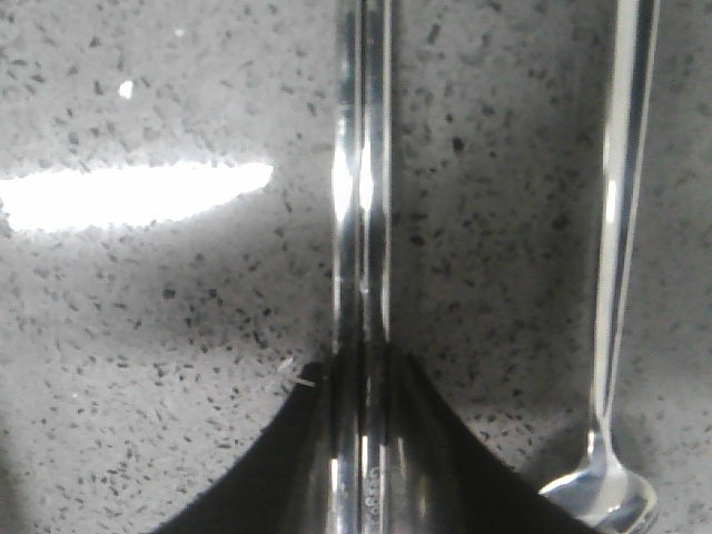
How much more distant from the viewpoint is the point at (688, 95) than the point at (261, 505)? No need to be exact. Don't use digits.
four centimetres
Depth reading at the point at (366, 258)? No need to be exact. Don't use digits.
eleven centimetres
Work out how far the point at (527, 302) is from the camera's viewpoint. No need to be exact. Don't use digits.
twelve centimetres
